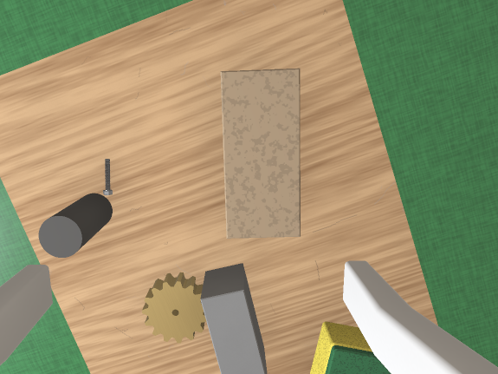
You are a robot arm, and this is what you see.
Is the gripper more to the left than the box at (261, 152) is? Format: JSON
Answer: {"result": true}
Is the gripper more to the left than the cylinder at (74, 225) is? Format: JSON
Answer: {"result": false}
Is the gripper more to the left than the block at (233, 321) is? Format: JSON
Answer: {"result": true}
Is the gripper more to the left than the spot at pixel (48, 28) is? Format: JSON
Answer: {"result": false}
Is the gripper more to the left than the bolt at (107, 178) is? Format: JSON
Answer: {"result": false}
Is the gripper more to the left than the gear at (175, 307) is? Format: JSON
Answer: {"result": false}
